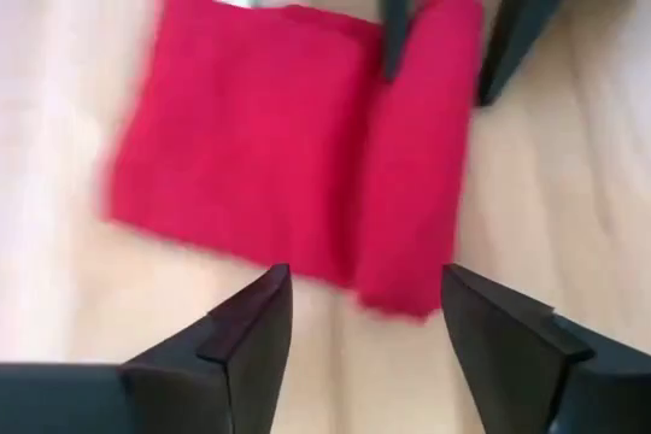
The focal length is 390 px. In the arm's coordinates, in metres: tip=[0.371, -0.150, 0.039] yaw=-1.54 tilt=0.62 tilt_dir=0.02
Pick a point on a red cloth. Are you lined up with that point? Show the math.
Red cloth: pixel (288, 163)
Spot straight below the gripper: (356, 301)
Gap right in the image ≈ -0.028 m
Gap up in the image ≈ 0.058 m
Image right, in the arm's axes = (cos(yaw), sin(yaw)) = (cos(-1.54), sin(-1.54)) = (0.031, -1.000)
Image up, in the arm's axes = (-sin(yaw), cos(yaw)) = (1.000, 0.031)
Move = gap right × image right + gap up × image up = -0.028 × (0.031, -1.000) + 0.058 × (1.000, 0.031) = (0.057, 0.030) m
Goal = tip + move = (0.371, -0.150) + (0.057, 0.030) = (0.428, -0.120) m
Length of the move = √(0.057² + 0.030²) = 0.064 m
Lined up (within 0.02 m)? 0.064 ≥ 0.02, so no
